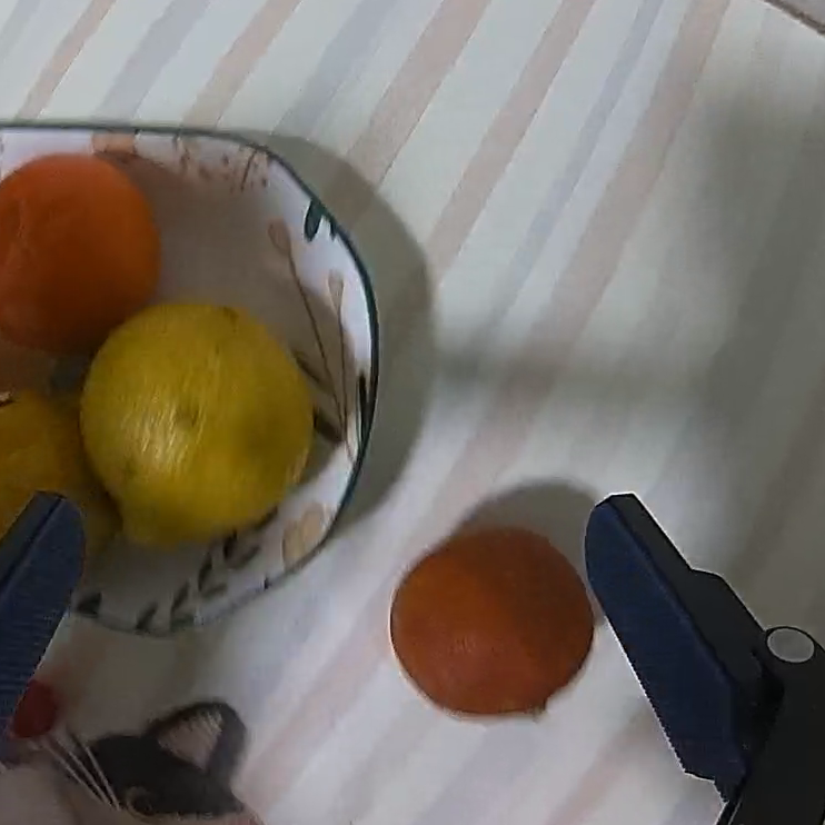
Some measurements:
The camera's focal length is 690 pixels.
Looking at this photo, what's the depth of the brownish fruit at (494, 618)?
Close to 15.5 cm.
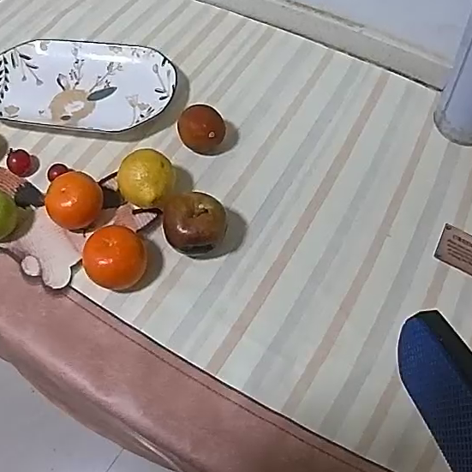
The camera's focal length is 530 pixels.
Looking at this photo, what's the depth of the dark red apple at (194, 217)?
Close to 51.9 cm.
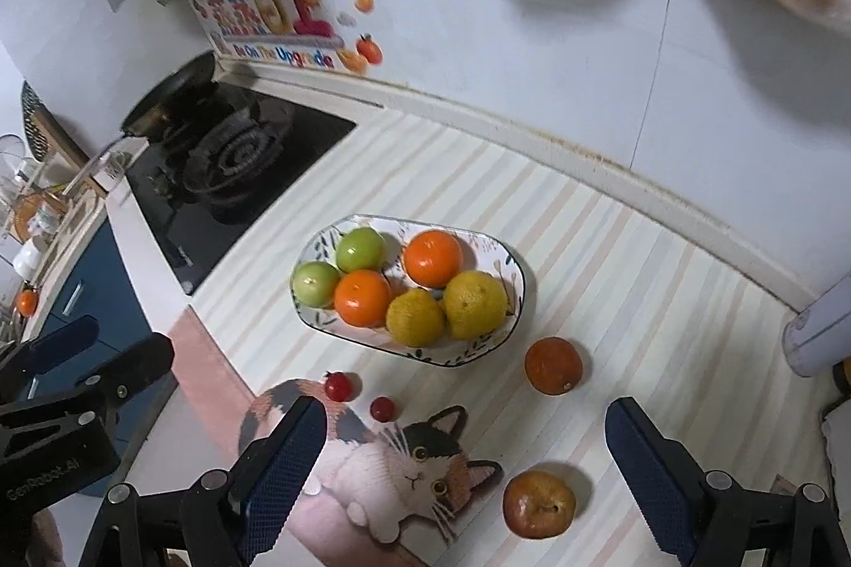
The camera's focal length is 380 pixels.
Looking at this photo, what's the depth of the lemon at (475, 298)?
Close to 35.2 cm.
